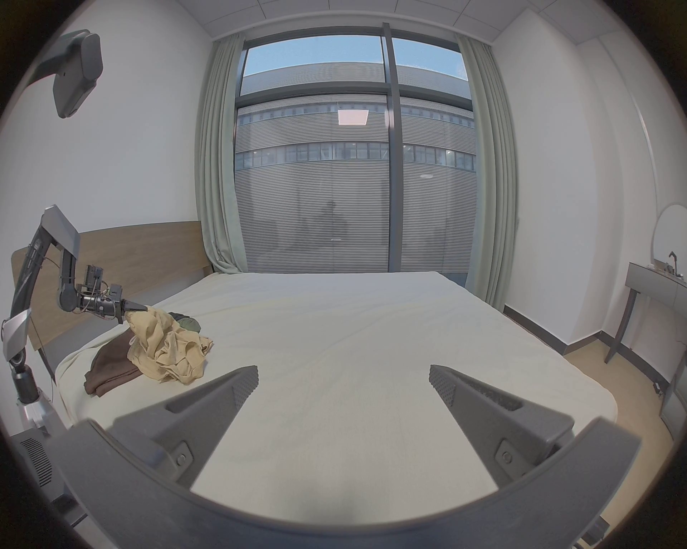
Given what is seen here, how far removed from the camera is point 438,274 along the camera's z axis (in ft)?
4.48

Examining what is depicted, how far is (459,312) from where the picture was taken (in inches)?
29.95

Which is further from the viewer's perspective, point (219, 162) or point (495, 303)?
point (495, 303)

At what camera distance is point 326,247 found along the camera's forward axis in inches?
62.93

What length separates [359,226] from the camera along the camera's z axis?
5.085 feet

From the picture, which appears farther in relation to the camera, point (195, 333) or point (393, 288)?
point (393, 288)

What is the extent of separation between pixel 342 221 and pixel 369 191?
342 mm

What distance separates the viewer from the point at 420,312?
790 mm

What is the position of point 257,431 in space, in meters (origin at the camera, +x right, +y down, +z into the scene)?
(-0.175, 0.322, 0.293)

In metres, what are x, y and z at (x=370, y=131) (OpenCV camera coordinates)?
(0.247, -1.228, 1.327)

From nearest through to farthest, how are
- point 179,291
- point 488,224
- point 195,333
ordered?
point 195,333, point 179,291, point 488,224

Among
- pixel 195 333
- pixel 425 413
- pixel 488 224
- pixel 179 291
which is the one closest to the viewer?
pixel 425 413

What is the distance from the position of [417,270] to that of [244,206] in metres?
1.61

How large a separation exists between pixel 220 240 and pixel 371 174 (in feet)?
4.48

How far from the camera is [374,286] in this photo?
1138 millimetres

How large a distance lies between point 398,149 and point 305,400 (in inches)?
64.40

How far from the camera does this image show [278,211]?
1503mm

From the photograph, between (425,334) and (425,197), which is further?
(425,197)

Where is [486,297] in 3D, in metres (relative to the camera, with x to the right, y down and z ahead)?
(1.286, 0.197, 1.394)

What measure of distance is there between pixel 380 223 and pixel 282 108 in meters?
1.37

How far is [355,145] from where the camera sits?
136.3 cm

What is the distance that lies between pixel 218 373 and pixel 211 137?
1703 mm

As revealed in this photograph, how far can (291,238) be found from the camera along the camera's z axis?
1572 millimetres
